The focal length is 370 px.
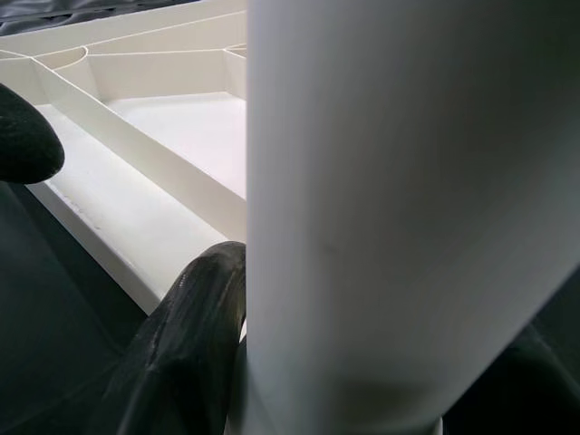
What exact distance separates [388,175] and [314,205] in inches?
0.45

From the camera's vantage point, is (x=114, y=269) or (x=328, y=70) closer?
(x=328, y=70)

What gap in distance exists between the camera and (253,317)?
0.062m

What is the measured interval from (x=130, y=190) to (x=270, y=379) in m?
0.145

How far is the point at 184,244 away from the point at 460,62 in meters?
0.130

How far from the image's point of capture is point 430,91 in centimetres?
4.3

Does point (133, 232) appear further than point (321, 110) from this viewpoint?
Yes

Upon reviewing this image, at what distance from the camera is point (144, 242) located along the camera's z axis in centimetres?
15.1

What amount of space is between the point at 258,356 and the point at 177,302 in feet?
0.056

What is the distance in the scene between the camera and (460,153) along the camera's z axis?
0.047m

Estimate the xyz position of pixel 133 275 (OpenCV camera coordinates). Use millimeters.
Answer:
(-59, 23, 136)

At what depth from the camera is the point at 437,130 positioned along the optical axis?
0.045m

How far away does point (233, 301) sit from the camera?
0.069 metres

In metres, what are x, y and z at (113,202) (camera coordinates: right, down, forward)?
(-0.084, -0.005, 0.172)

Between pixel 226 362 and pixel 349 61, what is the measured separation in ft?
0.171

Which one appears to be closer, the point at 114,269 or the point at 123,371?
the point at 123,371

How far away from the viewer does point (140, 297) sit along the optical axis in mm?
136

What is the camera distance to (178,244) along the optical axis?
0.494ft

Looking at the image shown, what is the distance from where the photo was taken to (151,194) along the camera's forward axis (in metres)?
0.178

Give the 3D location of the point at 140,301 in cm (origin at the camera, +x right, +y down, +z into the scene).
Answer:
(-5.7, 3.3, 13.7)
